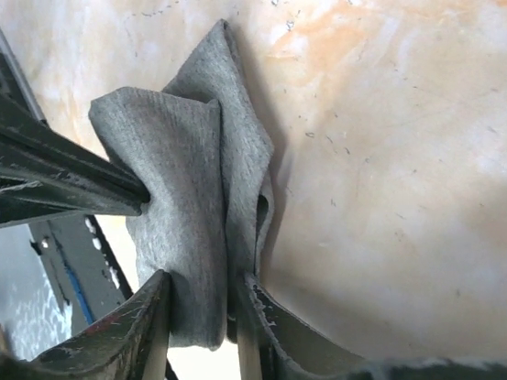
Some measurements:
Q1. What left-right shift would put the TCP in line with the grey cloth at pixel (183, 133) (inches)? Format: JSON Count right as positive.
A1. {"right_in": -0.3}

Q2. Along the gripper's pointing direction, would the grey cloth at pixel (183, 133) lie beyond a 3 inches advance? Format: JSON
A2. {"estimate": false}

